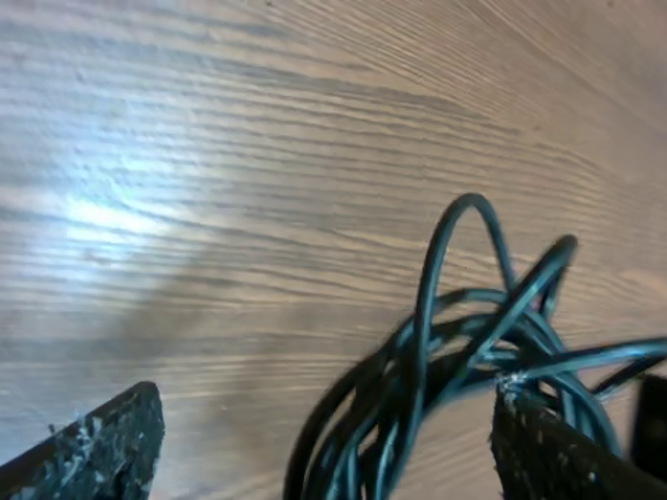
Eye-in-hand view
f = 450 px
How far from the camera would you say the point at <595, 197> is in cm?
53.0 centimeters
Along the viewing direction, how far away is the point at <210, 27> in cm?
25.8 centimeters
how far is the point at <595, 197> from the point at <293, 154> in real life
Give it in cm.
41.1 centimeters
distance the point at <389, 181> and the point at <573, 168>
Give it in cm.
27.4 centimeters
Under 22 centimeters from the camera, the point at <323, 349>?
Nope
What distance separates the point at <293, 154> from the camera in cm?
29.4 centimeters
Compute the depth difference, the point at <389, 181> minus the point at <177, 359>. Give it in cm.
8.6 centimeters
